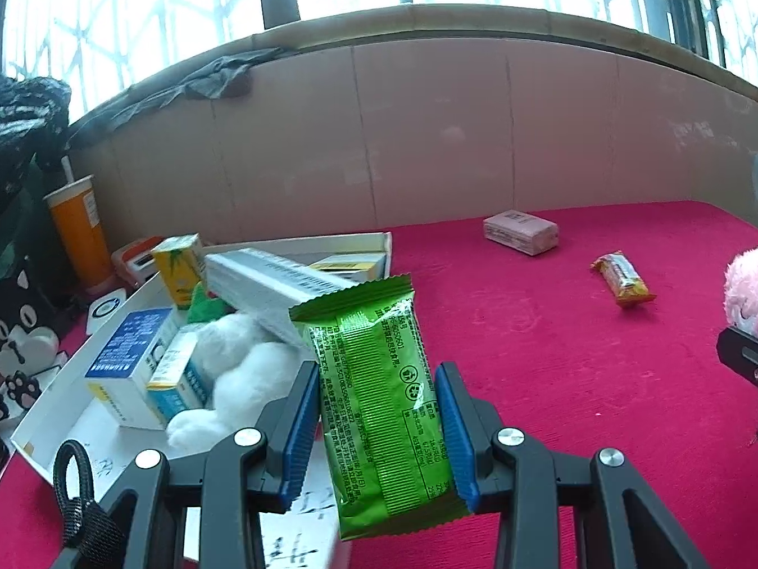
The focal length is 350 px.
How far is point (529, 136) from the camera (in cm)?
39.8
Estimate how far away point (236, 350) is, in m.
0.172
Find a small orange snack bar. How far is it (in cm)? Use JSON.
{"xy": [630, 290], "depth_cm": 22.4}
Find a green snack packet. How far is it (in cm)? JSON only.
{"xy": [393, 481], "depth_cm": 9.0}
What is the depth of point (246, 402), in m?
0.155
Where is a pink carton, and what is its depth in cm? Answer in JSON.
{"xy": [517, 230], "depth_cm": 33.4}
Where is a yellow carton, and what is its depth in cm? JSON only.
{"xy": [177, 255], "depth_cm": 27.7}
